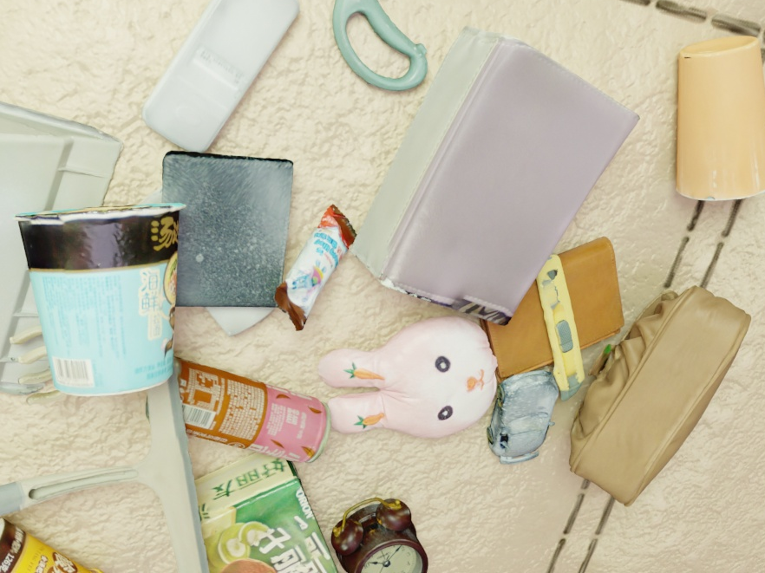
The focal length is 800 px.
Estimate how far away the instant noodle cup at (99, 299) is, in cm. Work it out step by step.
Endpoints: (99, 207), (99, 395)
True size ≈ 12.7 cm
Apparent size = 395 - 207 = 188 px
Depth = focal length * true size / apparent size = 800 * 12.7 / 188 = 54.0 cm
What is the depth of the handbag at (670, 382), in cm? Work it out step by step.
Endpoints: (711, 293), (590, 481)
True size ≈ 20.6 cm
Apparent size = sqrt((711 - 590)^2 + (481 - 293)^2) = 224 px
Depth = focal length * true size / apparent size = 800 * 20.6 / 224 = 73.6 cm
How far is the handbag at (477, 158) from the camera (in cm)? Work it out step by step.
Endpoints: (556, 62), (407, 294)
True size ≈ 21.4 cm
Apparent size = sqrt((556 - 407)^2 + (294 - 62)^2) = 276 px
Depth = focal length * true size / apparent size = 800 * 21.4 / 276 = 62.0 cm
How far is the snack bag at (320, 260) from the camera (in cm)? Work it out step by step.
Endpoints: (344, 214), (286, 313)
True size ≈ 8.9 cm
Apparent size = sqrt((344 - 286)^2 + (313 - 214)^2) = 115 px
Depth = focal length * true size / apparent size = 800 * 8.9 / 115 = 61.9 cm
